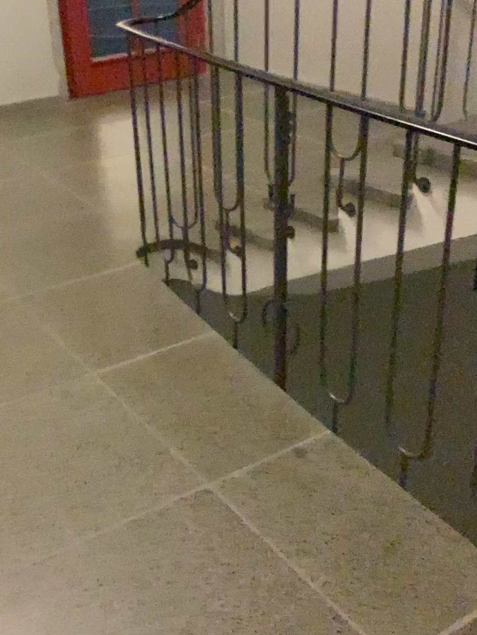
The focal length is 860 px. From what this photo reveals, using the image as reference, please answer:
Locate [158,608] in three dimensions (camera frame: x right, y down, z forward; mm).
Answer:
(-171, 624, 1831)

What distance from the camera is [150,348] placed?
2831mm

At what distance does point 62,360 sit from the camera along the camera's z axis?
2.78 meters

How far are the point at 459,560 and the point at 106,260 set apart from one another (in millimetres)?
2000

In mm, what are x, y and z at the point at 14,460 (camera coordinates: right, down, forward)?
(-609, 389, 2301)

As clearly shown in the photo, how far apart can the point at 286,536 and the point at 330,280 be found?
81 cm

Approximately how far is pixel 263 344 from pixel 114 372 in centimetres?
49

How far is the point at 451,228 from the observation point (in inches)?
99.7

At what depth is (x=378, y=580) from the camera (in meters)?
1.90

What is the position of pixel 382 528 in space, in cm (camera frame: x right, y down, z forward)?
(34, 50, 204)

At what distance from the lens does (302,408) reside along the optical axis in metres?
2.44

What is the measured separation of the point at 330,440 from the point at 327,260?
61 centimetres

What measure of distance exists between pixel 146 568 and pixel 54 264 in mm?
1785

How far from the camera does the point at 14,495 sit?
2166 mm

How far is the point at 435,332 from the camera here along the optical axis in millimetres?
2087

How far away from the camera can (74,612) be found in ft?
5.96

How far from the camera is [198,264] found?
338cm
